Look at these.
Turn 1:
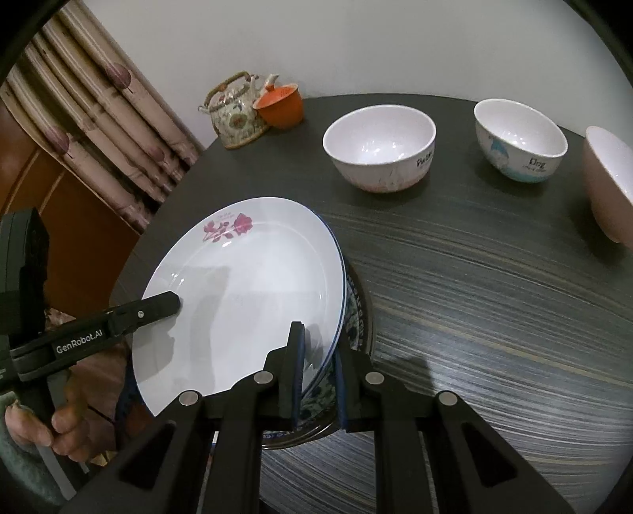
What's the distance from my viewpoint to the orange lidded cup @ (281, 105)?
approximately 32.7 centimeters
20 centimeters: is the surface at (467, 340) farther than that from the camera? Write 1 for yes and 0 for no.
0
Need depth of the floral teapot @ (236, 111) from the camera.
approximately 35.7 centimeters
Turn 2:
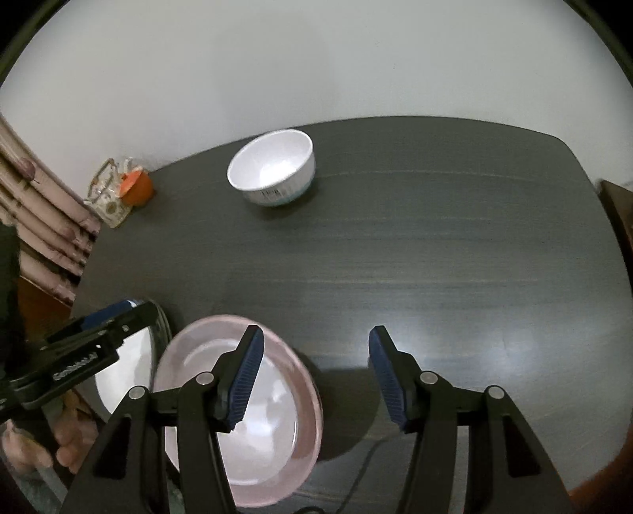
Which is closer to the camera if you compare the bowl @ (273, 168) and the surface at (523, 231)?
the surface at (523, 231)
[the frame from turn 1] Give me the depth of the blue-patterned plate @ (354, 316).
approximately 16.1 centimeters
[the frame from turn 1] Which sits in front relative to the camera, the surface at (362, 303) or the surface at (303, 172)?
the surface at (362, 303)
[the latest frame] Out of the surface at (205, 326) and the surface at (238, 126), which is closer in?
the surface at (205, 326)
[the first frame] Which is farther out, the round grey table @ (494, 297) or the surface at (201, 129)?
the surface at (201, 129)
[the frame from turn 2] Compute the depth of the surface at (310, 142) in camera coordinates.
approximately 26.5 centimeters
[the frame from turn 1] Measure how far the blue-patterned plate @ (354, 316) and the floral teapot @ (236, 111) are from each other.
approximately 41.1 centimeters
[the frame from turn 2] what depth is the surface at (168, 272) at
approximately 31.9 centimeters
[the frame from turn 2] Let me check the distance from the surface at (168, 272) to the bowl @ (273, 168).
approximately 21.9 centimeters
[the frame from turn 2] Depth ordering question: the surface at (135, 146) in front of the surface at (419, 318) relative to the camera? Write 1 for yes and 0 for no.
0
